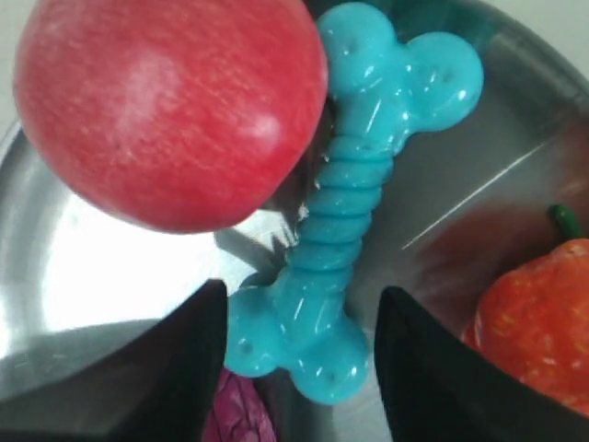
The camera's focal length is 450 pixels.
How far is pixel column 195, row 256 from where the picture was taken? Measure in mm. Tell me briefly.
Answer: Around 175 mm.
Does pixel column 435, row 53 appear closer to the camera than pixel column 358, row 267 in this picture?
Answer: yes
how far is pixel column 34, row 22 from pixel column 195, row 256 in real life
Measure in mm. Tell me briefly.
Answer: Roughly 100 mm.
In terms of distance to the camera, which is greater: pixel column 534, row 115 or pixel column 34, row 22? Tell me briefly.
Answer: Pixel column 534, row 115 is the more distant one.
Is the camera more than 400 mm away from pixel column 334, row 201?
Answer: no
